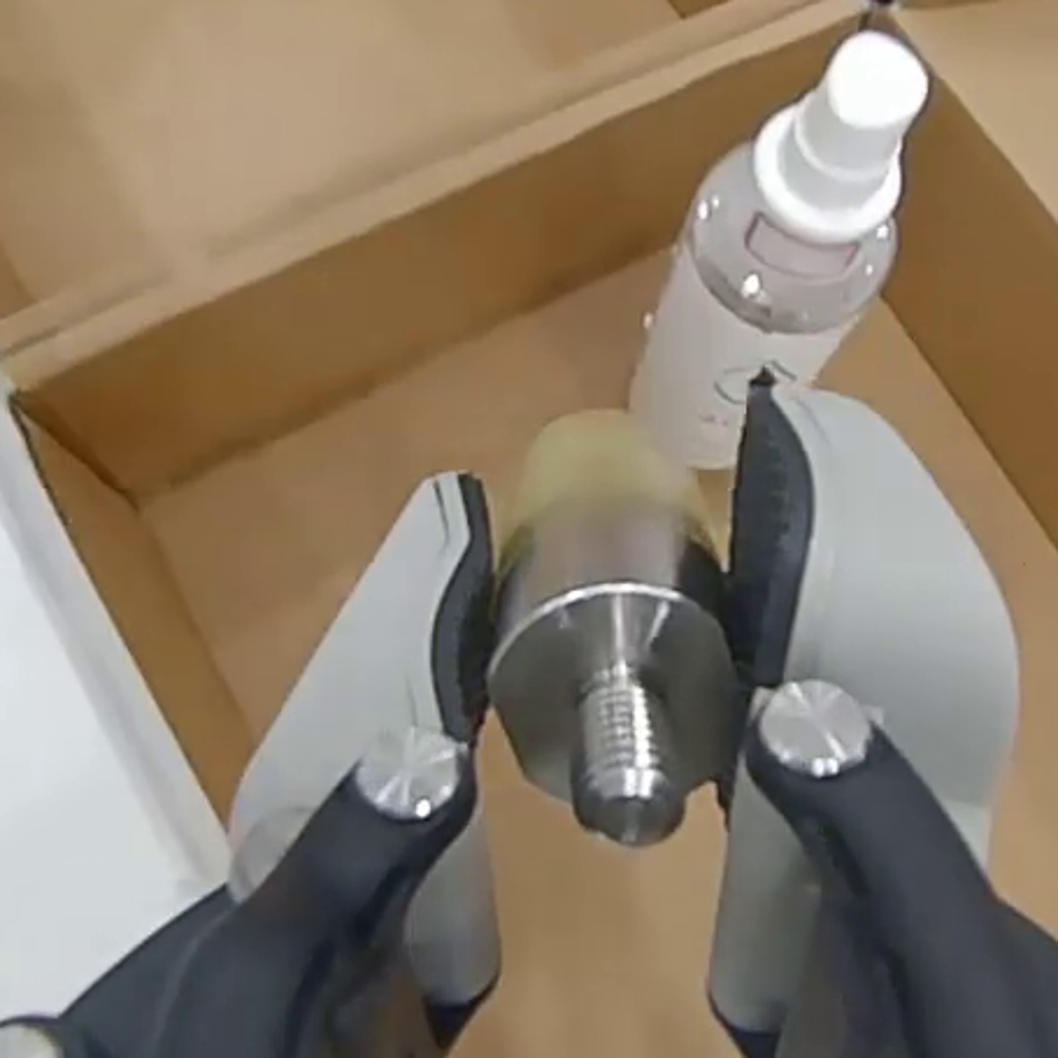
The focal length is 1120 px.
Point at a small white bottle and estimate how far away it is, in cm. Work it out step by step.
Position in the image: (789, 240)
Edge pixels: (703, 187), (864, 309)
Size in pixels = sqrt((864 - 703)^2 + (309 - 187)^2) = 202 px
Real size: about 3.8 cm
Distance = focal length * real size / size in pixels = 1120 * 3.8 / 202 = 21.1 cm
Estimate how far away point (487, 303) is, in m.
0.290
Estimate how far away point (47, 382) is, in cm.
21.6
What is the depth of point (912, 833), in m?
0.082
